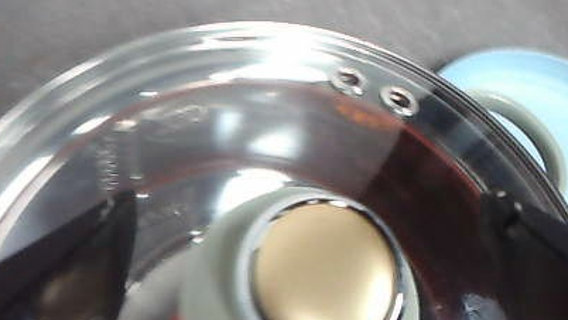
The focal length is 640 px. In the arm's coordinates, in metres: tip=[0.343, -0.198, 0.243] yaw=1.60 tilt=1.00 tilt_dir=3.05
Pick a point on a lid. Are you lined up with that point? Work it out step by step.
Lid: pixel (209, 119)
Going straight down, the gripper lands at: (280, 277)
Offset right in the image: about -0.022 m
Offset up in the image: about 0.093 m
Image right, in the arm's axes = (cos(yaw), sin(yaw)) = (cos(1.60), sin(1.60)) = (-0.029, 1.000)
Image up, in the arm's axes = (-sin(yaw), cos(yaw)) = (-1.000, -0.029)
Move = offset right * image right + offset up * image up = -0.022 * (-0.029, 1.000) + 0.093 * (-1.000, -0.029) = (-0.092, -0.025) m
Target = tip + move = (0.343, -0.198) + (-0.092, -0.025) = (0.251, -0.223) m
Distance to move = sqrt((-0.092)^2 + (-0.025)^2) = 0.095 m
Lined up (within 0.02 m)? 0.095 >= 0.02, so no
